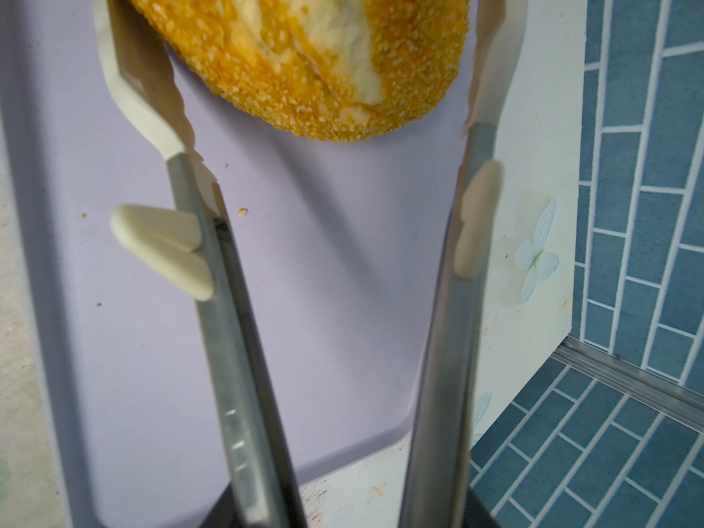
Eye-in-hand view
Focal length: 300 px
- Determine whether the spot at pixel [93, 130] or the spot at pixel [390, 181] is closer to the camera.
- That would be the spot at pixel [93, 130].
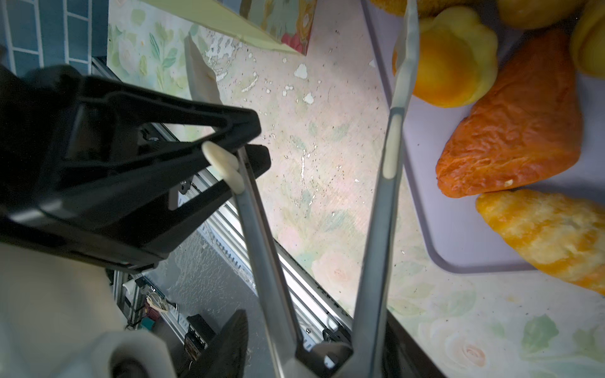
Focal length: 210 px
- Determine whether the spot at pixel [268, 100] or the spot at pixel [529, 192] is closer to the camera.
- That would be the spot at pixel [529, 192].
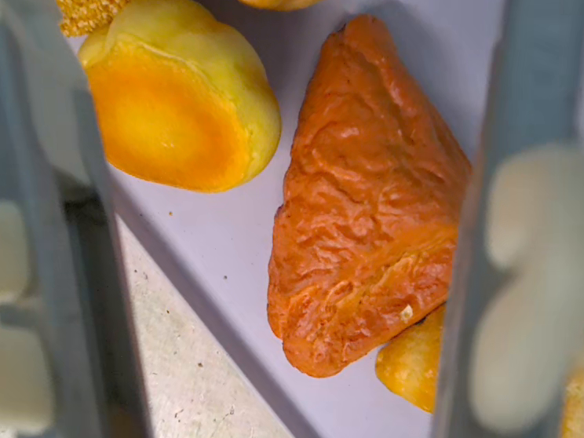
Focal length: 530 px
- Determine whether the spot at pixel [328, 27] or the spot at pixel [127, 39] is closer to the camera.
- That would be the spot at pixel [127, 39].
